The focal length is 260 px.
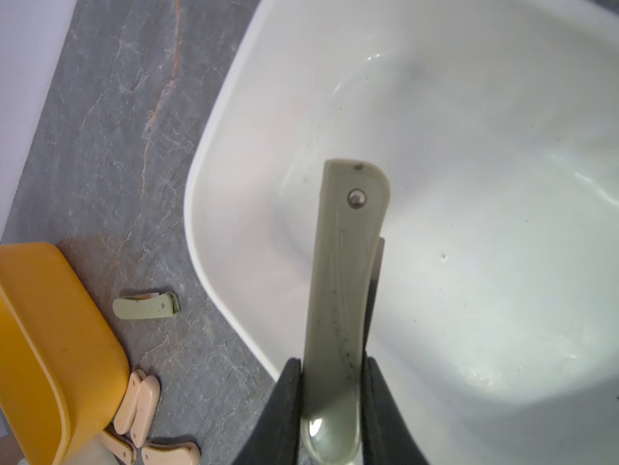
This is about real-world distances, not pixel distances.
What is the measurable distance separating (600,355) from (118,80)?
0.392 m

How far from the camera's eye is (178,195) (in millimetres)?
237

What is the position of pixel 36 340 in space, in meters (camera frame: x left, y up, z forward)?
(0.260, -0.096, 0.267)

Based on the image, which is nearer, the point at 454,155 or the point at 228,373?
the point at 454,155

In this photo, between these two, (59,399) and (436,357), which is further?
(59,399)

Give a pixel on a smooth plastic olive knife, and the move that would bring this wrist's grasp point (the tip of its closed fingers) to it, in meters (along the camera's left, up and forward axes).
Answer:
(339, 281), offset (-0.003, 0.034, -0.013)

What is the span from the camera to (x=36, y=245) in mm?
337

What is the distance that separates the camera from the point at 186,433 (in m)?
0.282

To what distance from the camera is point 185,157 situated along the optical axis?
0.742ft

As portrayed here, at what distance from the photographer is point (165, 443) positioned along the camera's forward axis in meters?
0.304

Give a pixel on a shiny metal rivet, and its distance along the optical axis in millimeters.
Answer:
[356,198], 81 millimeters

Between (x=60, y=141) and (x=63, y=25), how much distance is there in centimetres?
11.2

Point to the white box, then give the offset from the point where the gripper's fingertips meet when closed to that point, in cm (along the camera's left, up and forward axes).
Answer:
[517,161], offset (-9.3, 8.0, 2.2)

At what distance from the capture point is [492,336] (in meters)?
0.134

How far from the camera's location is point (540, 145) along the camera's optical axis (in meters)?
0.113

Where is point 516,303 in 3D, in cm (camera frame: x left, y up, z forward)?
(-10.6, -3.4, 12.7)

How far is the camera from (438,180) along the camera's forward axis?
0.135 metres

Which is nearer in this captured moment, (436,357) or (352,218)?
(352,218)

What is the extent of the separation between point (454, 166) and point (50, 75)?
17.13 inches

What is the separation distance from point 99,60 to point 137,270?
195mm
